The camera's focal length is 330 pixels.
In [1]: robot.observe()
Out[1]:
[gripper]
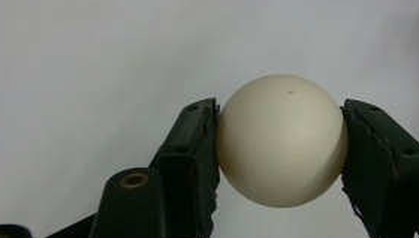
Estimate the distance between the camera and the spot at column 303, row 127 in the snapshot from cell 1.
About 0.079 m.
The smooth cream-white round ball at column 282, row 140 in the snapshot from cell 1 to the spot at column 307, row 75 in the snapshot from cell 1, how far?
About 0.183 m.
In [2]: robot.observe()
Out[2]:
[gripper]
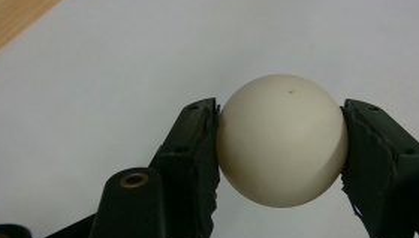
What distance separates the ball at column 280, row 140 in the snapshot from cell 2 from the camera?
About 0.080 m.
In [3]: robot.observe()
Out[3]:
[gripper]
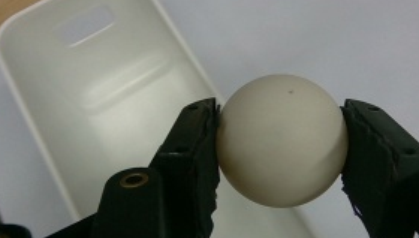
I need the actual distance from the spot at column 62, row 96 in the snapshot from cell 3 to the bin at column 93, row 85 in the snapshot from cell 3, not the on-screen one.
About 0.029 m.
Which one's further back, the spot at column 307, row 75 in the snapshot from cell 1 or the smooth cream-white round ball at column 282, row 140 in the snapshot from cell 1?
The spot at column 307, row 75 in the snapshot from cell 1.
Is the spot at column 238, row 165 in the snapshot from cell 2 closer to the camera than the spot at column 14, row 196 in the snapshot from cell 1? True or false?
True.
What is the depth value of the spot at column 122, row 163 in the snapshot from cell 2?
About 0.267 m.
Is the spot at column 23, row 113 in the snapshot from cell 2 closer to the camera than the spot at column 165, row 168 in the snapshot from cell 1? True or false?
False.
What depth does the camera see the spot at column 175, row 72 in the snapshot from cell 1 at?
About 0.251 m.
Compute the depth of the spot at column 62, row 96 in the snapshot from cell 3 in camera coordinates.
About 0.270 m.
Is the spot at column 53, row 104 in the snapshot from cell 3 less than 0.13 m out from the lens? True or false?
False.
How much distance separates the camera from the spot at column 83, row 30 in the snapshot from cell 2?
About 0.318 m.
